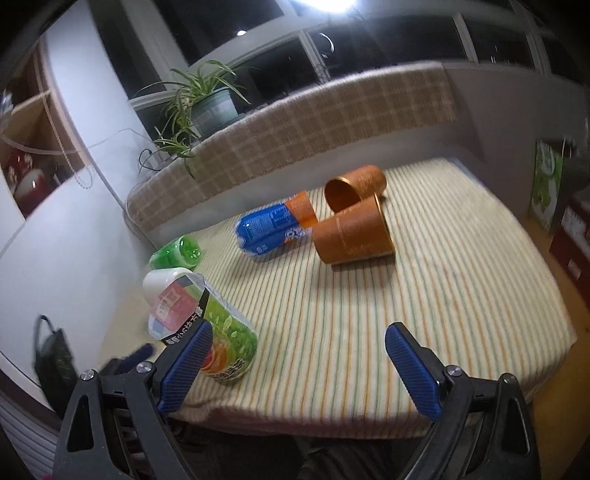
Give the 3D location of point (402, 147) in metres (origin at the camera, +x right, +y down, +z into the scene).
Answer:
(0.216, -0.217, 0.397)

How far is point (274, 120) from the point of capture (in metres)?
0.399

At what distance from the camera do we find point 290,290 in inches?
11.25

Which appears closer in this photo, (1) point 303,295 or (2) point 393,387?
(2) point 393,387

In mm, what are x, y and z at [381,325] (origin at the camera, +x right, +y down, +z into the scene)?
(81, 68, 201)

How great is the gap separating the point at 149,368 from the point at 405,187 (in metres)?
0.394

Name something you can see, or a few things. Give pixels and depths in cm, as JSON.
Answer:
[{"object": "green bottle", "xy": [175, 253], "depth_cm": 40.5}, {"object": "striped tablecloth", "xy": [406, 314], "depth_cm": 19.6}, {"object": "blue cup", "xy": [269, 229], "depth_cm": 32.3}, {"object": "green noodle cup", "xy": [229, 332], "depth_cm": 20.4}]

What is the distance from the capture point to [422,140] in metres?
0.376

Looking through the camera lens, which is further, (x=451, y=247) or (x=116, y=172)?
(x=116, y=172)

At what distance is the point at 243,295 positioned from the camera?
31.7cm

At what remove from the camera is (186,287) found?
0.731ft

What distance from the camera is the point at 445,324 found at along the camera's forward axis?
16.8cm

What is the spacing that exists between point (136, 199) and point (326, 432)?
2.420 ft

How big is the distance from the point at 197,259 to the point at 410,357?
44.0 centimetres

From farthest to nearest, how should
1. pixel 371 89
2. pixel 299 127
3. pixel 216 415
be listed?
1. pixel 299 127
2. pixel 371 89
3. pixel 216 415

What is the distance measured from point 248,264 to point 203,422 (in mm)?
249

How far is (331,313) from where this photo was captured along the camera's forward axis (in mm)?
237

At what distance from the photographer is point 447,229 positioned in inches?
9.51
